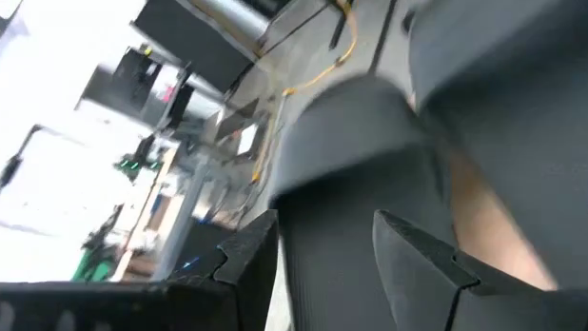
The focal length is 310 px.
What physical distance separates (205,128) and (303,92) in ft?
6.350

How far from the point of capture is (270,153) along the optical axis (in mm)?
3047

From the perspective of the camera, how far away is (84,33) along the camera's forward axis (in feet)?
11.335

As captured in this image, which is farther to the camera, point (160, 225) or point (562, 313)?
point (160, 225)

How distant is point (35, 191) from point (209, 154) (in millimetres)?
1642

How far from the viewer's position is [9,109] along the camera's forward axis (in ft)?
9.508

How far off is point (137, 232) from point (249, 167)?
1230 millimetres

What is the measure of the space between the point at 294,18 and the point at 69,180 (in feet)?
10.604

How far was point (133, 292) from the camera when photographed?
3.5cm

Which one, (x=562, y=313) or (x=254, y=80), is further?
(x=254, y=80)

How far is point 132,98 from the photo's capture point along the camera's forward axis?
10.488 feet

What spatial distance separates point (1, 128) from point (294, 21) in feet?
10.965

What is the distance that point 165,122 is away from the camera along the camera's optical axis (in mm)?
3040

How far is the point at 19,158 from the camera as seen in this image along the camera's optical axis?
107.50 inches

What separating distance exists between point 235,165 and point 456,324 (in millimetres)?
3662

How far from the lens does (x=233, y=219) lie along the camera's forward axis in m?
3.049

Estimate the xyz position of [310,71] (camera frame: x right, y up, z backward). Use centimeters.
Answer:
(16.5, 93.0, -307.1)

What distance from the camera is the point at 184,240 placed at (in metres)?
2.605

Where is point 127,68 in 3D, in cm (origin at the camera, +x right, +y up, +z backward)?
(-163.4, 95.0, -306.2)

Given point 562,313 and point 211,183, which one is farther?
point 211,183

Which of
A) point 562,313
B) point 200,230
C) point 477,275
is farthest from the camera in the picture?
point 200,230

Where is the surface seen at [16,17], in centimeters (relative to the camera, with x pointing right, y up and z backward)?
(-269.7, 143.8, -306.1)

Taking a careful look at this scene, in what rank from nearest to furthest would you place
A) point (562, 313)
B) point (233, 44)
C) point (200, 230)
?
point (562, 313) < point (200, 230) < point (233, 44)
